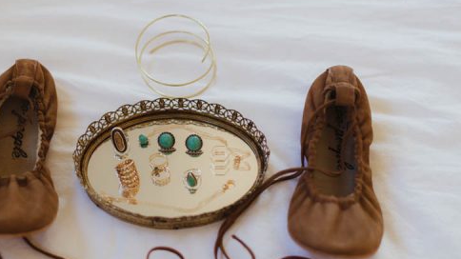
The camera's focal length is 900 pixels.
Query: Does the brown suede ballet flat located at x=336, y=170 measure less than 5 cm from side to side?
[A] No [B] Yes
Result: [A] No
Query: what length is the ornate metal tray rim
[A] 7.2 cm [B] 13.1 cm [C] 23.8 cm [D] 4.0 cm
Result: [C] 23.8 cm
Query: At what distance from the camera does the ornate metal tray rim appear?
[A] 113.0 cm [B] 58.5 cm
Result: [A] 113.0 cm
